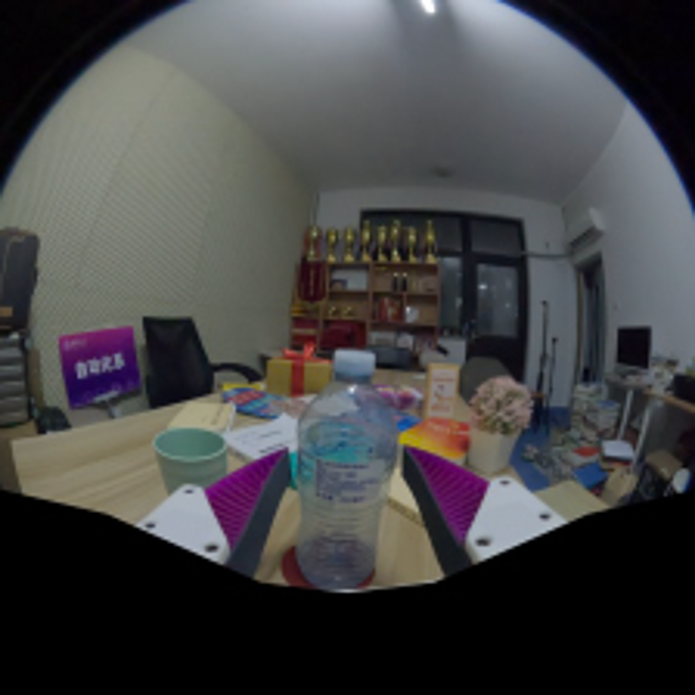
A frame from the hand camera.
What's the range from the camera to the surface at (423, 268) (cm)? 321.0 centimetres, roughly.
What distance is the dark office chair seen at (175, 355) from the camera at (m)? The depth is 1.421 metres.
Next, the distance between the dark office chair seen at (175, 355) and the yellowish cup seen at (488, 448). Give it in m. I'd say 1.668 metres.
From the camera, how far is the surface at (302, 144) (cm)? Looks like 249.6 centimetres.
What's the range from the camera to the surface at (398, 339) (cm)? Depth: 314.5 centimetres.
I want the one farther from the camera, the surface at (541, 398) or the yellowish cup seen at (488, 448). The more distant is the surface at (541, 398).
